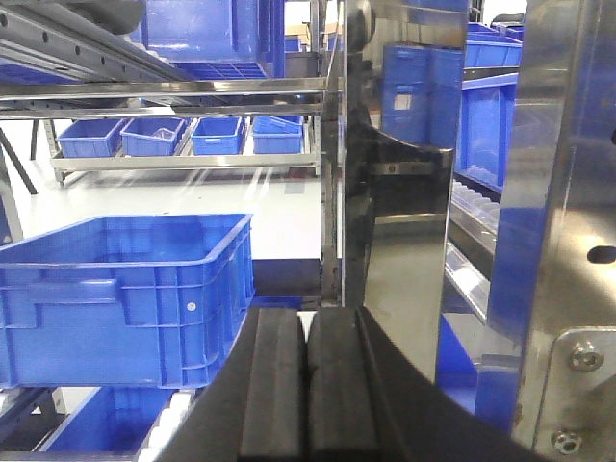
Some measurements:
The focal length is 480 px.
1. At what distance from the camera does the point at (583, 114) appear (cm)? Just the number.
18.5
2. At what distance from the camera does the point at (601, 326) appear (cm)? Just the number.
21.5
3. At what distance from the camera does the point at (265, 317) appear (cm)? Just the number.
10.6
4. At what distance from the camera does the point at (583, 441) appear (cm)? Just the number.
23.8
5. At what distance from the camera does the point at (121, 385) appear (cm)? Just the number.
58.9
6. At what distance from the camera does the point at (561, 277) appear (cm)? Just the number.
20.8
